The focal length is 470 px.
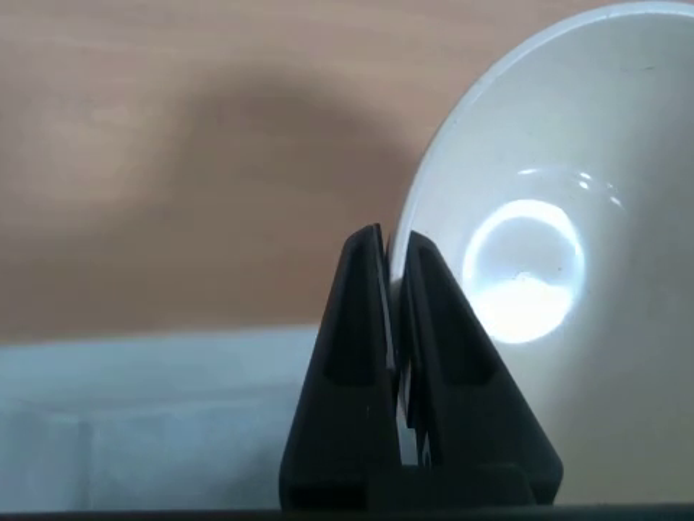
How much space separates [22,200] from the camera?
174mm

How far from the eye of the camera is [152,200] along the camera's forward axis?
7.38 inches

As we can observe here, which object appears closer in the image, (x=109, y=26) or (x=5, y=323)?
(x=5, y=323)

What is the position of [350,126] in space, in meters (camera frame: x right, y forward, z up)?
(0.002, 0.231, 0.065)

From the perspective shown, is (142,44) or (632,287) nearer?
(632,287)

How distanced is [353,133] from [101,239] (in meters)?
0.121

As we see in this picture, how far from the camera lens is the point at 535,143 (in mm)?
145

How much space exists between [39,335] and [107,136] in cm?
8.3

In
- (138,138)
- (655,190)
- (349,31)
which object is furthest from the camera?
(349,31)

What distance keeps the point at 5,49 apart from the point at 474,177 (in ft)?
0.650

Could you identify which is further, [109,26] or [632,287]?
[109,26]

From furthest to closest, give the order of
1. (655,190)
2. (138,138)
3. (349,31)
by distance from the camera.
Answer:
(349,31) > (138,138) > (655,190)

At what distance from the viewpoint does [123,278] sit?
0.173 meters

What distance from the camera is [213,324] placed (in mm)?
175

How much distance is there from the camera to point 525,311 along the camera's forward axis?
16.4cm

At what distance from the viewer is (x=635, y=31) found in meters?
0.112

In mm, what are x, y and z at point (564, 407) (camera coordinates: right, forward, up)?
(74, 157, -50)

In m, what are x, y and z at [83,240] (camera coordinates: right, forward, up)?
(-0.096, 0.174, 0.007)

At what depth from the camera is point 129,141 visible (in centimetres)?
19.5

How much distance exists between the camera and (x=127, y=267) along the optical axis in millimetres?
174

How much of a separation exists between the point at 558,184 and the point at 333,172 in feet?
0.324

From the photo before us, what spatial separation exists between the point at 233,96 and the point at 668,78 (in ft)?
0.557

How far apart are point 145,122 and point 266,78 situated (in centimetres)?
6.1
